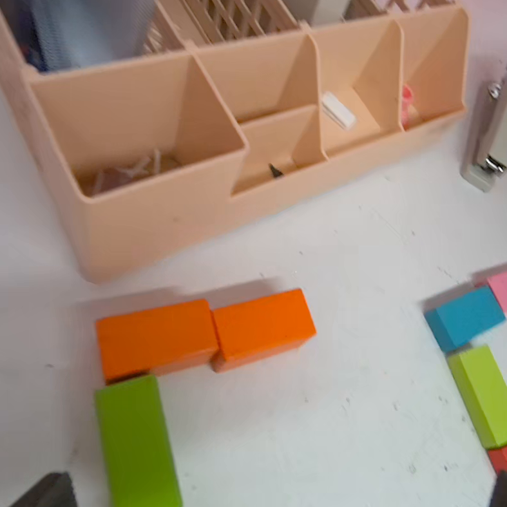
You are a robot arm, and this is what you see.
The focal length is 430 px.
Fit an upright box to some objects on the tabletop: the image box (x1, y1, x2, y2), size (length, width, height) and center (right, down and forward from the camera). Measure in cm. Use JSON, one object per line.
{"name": "blue block", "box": [425, 287, 506, 353], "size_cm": [5.6, 2.9, 1.5], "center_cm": [15.4, 4.5, 31.1]}

